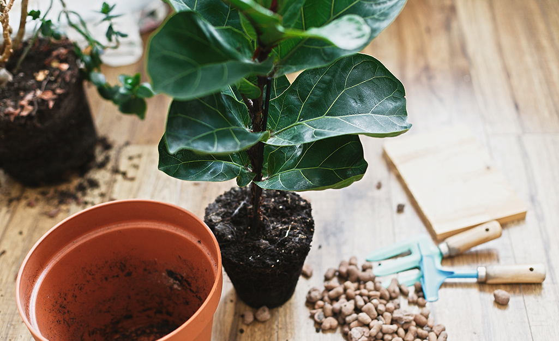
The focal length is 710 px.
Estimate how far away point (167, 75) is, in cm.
58.2
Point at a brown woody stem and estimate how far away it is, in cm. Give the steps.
Location: (260, 162)
Opposite edges: (254, 228), (266, 77)
Size in pixels = √((266 − 254)² + (228 − 77)²) = 151 px
Real size ≈ 15.9 cm
Distance = focal length × real size / size in pixels = 710 × 15.9 / 151 = 74.8 cm
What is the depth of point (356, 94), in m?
0.698
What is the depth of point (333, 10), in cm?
63.9
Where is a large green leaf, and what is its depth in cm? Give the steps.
Location: (339, 103)
Opposite edges: (269, 117), (404, 91)
Size in pixels = √((404 − 269)² + (117 − 91)²) = 137 px
Real size ≈ 13.6 cm
Distance = focal length × real size / size in pixels = 710 × 13.6 / 137 = 70.5 cm
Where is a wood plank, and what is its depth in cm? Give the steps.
Location: (452, 180)
Opposite edges: (389, 140), (514, 220)
Size in pixels = √((514 − 389)² + (220 − 140)²) = 148 px
Real size ≈ 21.1 cm
Distance = focal length × real size / size in pixels = 710 × 21.1 / 148 = 101.2 cm
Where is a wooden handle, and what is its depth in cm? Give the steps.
Location: (515, 274)
Opposite edges: (478, 272), (545, 272)
Size in pixels = 545 − 478 = 67 px
Real size ≈ 8.4 cm
Distance = focal length × real size / size in pixels = 710 × 8.4 / 67 = 89.0 cm
